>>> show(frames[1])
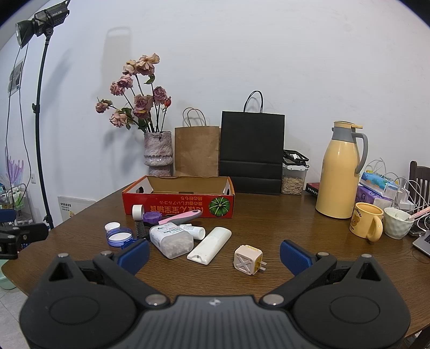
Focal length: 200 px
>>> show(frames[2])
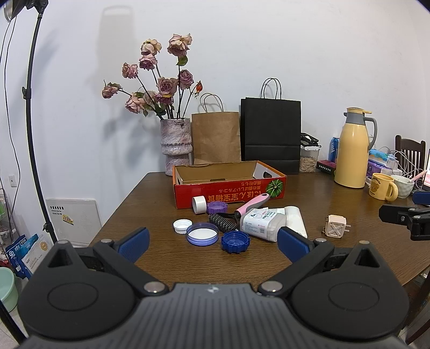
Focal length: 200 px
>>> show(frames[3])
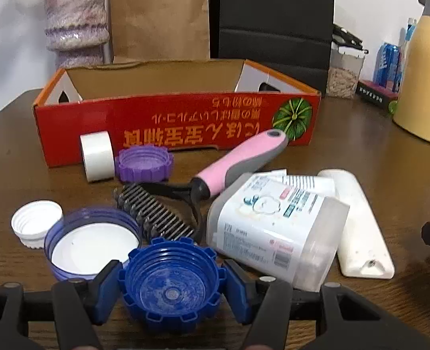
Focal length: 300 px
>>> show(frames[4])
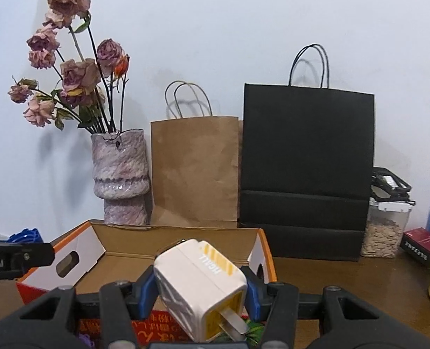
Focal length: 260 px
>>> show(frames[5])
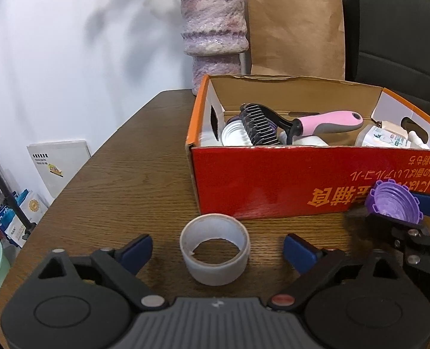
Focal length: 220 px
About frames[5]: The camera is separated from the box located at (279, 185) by 15 cm.
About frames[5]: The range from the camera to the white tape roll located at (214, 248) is 16 cm.
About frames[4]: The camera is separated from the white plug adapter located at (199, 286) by 10 cm.
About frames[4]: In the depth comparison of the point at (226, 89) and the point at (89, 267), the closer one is the point at (89, 267).
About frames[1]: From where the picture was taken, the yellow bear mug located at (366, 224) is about 42 cm away.
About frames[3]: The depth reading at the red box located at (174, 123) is 30 cm.
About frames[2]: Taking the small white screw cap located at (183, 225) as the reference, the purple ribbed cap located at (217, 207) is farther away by 8 cm.
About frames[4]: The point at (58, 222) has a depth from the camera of 76 cm.
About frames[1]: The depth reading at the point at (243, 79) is 78 cm.
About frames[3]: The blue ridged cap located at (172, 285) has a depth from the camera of 14 cm.
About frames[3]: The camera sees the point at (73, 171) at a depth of 28 cm.
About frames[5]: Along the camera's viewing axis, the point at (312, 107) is 34 cm out.
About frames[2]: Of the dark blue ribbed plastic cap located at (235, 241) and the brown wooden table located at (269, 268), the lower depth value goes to the brown wooden table.
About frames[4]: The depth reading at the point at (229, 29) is 54 cm.
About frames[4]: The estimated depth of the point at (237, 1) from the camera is 52 cm.
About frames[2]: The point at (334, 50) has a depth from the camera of 78 cm.
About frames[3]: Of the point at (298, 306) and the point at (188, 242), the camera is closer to the point at (298, 306).
